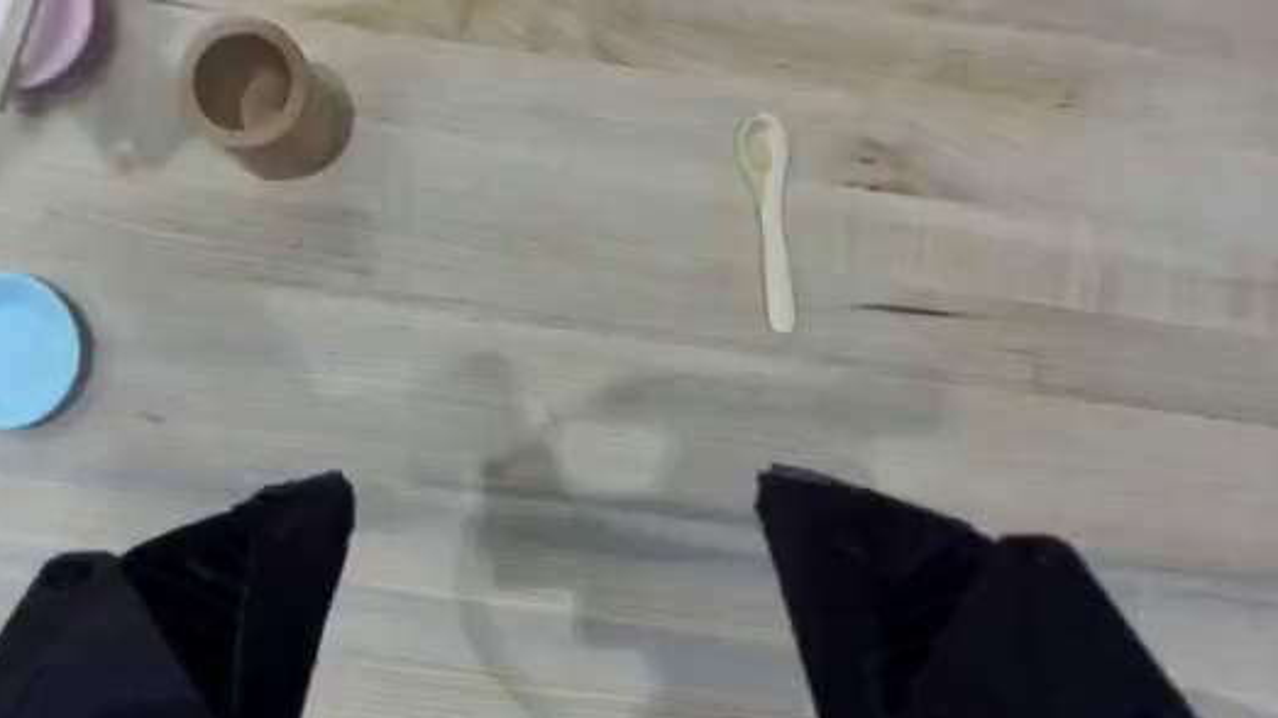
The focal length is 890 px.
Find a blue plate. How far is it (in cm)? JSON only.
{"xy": [3, 348], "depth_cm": 45.0}
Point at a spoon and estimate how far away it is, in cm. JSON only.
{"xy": [770, 216], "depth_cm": 45.6}
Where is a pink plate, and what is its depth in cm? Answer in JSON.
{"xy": [54, 37], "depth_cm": 44.5}
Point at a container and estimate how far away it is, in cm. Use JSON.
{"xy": [257, 96], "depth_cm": 43.5}
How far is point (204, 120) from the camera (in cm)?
39.6
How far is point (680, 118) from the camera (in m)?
0.456
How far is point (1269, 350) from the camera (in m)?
0.462
